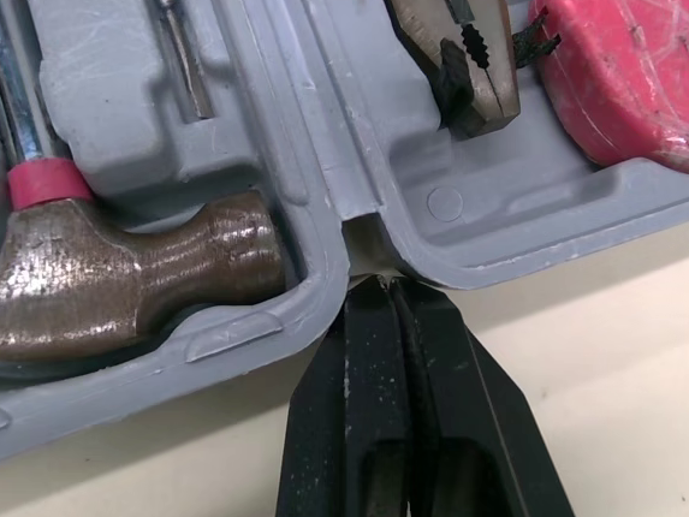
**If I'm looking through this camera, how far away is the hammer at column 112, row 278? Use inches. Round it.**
Relative to the camera, the hammer at column 112, row 278 sits at a depth of 3in.

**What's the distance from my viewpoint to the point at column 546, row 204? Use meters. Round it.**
Relative to the camera, the point at column 546, row 204 sits at a depth of 0.11m.

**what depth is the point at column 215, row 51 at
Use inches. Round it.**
Looking through the camera, the point at column 215, row 51 is about 4in away.

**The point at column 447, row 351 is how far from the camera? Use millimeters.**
The estimated depth of the point at column 447, row 351 from the camera is 71mm.

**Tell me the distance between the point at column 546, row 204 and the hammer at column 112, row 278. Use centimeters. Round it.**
The estimated distance from the hammer at column 112, row 278 to the point at column 546, row 204 is 9cm.

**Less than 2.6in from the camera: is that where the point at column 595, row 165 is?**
nope

